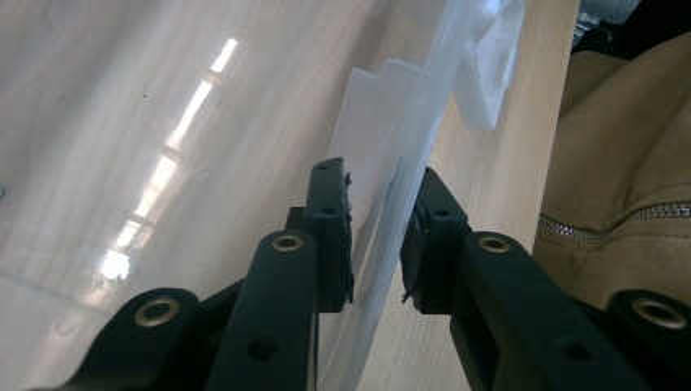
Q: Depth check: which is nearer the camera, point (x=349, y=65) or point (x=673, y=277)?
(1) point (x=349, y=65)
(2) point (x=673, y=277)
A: 2
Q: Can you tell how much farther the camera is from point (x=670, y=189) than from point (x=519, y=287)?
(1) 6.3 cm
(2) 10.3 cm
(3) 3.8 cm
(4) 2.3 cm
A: 2
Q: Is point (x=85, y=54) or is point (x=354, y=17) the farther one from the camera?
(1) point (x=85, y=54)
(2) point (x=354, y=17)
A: 2
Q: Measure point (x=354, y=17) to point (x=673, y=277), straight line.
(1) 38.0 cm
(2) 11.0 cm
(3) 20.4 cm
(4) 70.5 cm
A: 3
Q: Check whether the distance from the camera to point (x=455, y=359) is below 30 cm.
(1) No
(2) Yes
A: 2
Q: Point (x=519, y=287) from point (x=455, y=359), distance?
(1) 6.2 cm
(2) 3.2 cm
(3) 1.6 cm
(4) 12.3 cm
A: 4
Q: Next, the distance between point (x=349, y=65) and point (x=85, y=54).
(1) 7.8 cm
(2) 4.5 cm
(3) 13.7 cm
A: 3
